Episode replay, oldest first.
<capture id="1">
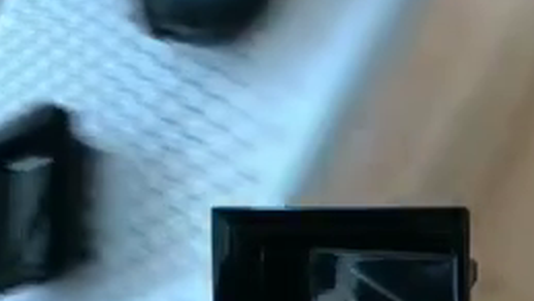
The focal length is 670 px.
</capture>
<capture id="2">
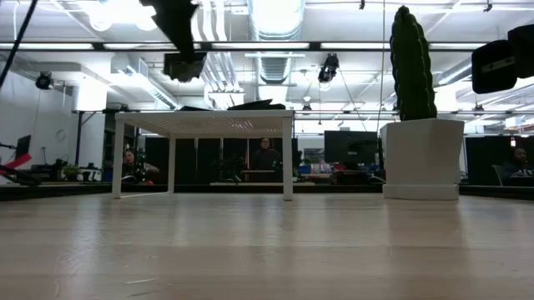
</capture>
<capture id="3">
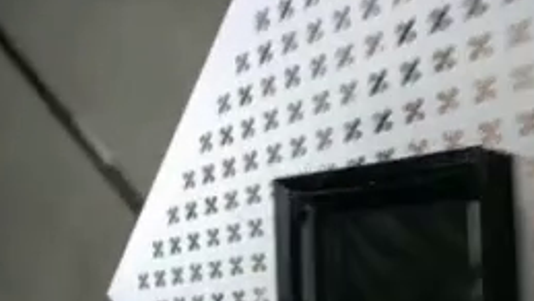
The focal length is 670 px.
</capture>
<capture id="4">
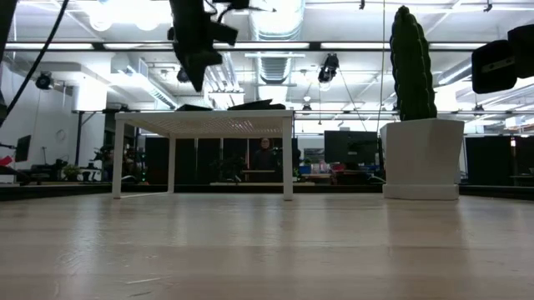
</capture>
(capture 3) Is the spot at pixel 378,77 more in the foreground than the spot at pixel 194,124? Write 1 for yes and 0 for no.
1
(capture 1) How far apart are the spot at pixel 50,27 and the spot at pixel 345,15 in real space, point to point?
16.9 cm
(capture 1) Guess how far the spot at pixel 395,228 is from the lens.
11.4 cm
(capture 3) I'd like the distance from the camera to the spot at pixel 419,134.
18.1 cm
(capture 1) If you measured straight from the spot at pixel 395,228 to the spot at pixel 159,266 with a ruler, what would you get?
13.5 cm
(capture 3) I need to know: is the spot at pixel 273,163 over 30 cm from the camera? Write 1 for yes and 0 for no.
0
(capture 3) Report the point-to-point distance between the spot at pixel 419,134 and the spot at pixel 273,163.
5.9 cm
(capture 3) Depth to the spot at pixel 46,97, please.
248.5 cm
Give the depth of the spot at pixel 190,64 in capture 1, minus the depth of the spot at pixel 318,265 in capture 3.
6.6 cm
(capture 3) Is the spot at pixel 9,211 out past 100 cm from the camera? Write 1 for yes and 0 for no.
1
